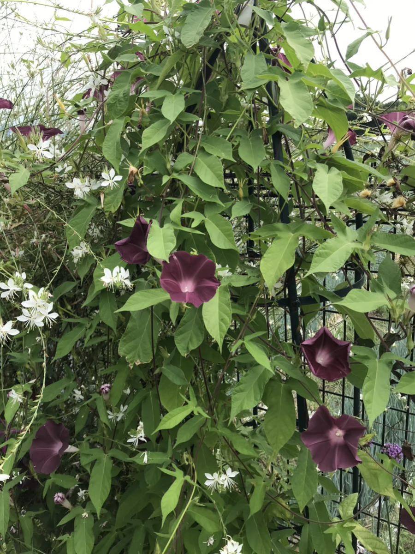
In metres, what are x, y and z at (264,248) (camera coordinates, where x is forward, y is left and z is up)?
(0.92, -0.11, 0.05)

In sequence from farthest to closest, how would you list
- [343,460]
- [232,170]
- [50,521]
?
[50,521], [232,170], [343,460]

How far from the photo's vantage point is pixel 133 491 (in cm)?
103

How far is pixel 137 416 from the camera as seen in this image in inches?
40.4

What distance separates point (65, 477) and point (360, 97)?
106 centimetres

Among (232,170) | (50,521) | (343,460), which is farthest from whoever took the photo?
(50,521)

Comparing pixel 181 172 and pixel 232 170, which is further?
pixel 232 170

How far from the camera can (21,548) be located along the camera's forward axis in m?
1.18

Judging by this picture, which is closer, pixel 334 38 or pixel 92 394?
pixel 334 38

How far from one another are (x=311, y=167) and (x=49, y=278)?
651mm

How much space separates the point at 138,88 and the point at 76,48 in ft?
0.57

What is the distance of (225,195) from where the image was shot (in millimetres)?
945

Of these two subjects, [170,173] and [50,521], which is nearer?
[170,173]

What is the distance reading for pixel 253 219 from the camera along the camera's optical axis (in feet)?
3.40

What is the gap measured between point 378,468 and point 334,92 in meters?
0.66

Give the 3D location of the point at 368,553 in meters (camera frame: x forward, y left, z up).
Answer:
(1.49, -0.48, -0.83)

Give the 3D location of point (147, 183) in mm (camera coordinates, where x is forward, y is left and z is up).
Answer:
(977, 119, 184)

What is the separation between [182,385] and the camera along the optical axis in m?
0.89

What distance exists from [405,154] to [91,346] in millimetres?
868

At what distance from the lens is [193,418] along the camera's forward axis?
0.84 m

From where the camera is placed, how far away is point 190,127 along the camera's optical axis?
0.93 metres

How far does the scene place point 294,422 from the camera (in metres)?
0.82

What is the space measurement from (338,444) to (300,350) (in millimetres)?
168
